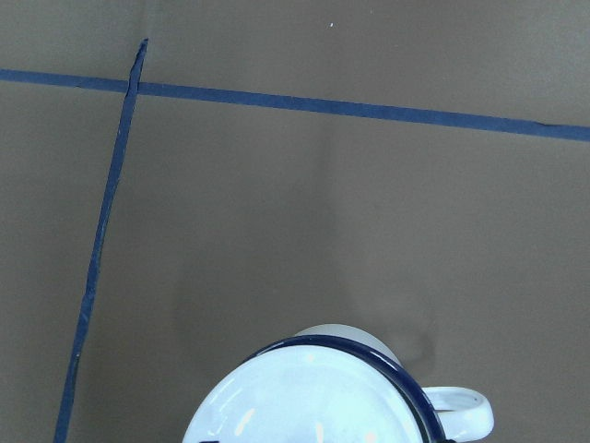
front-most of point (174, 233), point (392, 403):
point (392, 403)
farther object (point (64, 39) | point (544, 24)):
point (64, 39)
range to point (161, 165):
33 cm
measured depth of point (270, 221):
31 cm
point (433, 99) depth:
30 cm
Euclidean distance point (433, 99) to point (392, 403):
21 cm
